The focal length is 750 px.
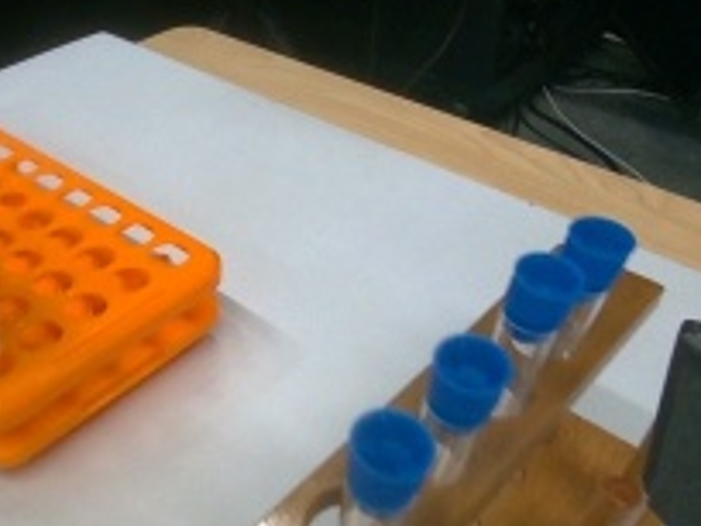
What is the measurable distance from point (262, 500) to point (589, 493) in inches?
4.50

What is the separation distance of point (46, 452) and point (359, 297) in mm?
165

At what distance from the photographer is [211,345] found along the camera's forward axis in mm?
338

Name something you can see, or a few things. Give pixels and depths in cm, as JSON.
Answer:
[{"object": "orange rack", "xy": [80, 287], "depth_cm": 29.1}]

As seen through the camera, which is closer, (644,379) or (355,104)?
(644,379)

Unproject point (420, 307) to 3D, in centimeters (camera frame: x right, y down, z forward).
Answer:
(3.2, 2.2, 37.0)

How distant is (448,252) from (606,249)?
0.667 ft

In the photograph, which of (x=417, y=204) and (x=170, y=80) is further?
(x=170, y=80)

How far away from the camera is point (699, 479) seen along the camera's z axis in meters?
0.089

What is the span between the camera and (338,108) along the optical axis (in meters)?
0.575

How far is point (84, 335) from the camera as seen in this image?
269 mm

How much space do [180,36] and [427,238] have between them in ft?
1.238

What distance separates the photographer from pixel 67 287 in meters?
0.300

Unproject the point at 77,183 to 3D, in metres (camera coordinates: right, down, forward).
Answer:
(-0.133, -0.039, 0.351)

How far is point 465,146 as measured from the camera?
1.763 ft

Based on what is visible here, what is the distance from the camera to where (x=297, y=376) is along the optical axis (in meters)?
0.328

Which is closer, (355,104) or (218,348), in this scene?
(218,348)

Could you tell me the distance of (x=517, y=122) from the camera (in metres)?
1.870
